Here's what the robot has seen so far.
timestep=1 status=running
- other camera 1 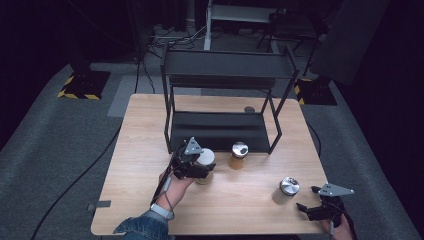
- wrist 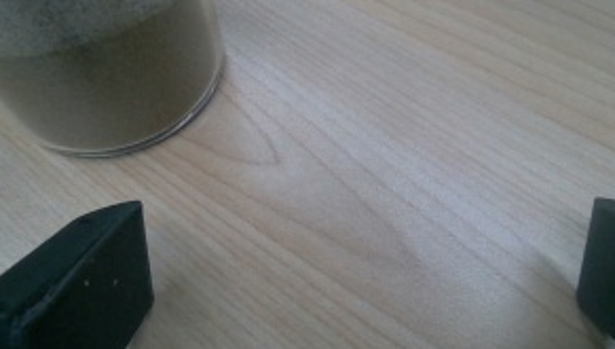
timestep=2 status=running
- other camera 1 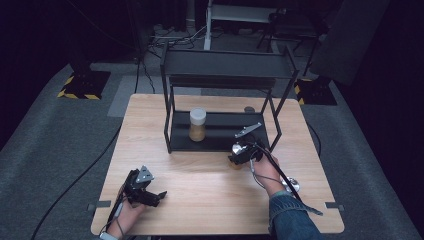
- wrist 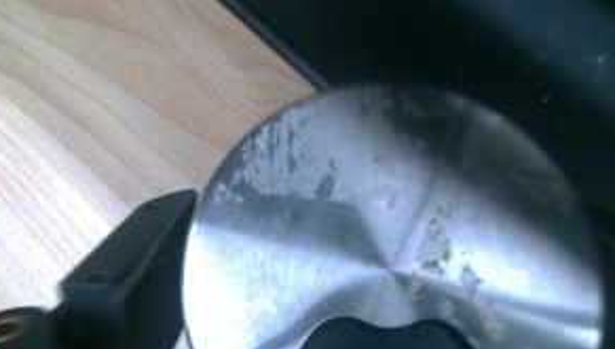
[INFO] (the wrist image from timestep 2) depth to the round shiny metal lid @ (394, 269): 7.3 centimeters.
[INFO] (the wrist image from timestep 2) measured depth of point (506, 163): 7.3 centimeters.
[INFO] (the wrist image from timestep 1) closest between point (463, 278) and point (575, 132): Point (463, 278).
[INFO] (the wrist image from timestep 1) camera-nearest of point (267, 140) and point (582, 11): Point (267, 140).
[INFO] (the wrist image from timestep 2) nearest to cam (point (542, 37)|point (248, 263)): Point (248, 263).
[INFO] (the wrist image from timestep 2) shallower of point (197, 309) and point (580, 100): Point (197, 309).
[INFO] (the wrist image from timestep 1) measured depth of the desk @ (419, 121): 14.2 centimeters.
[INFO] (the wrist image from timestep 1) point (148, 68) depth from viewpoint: 12.0 centimeters.
